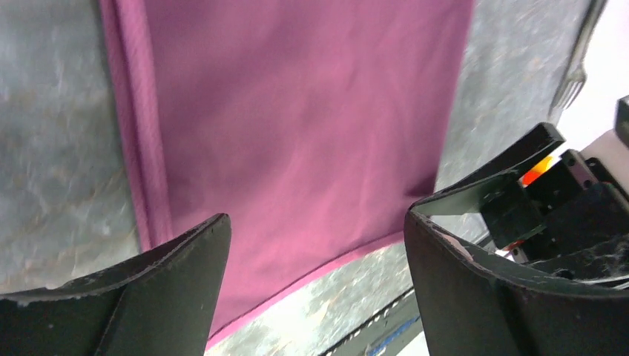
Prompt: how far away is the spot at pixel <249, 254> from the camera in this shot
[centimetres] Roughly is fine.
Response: 19

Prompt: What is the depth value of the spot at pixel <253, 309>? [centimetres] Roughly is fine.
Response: 21

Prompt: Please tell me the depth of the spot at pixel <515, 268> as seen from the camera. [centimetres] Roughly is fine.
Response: 8

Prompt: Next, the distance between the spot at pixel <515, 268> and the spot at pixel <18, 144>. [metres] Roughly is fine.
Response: 0.16

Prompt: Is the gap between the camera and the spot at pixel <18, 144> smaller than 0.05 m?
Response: no

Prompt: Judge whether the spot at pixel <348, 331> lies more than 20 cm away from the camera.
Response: yes

